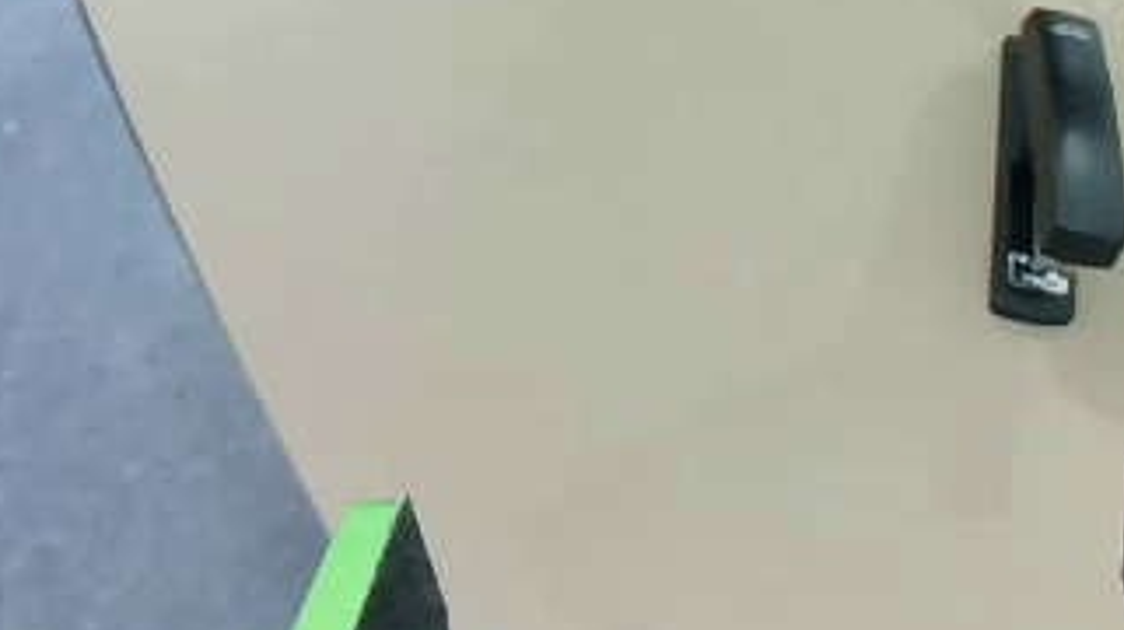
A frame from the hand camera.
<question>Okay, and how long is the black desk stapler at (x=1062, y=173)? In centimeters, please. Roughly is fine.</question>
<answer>12 centimeters</answer>
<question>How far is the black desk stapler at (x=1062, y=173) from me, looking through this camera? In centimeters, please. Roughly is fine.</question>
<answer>42 centimeters</answer>
